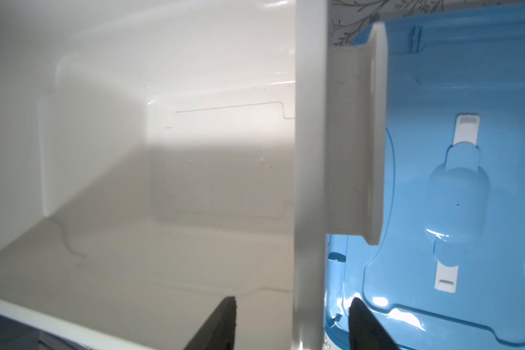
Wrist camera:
> Is the blue lid rightward of where the gripper currently is? (Y/N)
Y
> Given the gripper's current pointing direction, how far ahead of the fingertips is the blue lid?
about 0.11 m
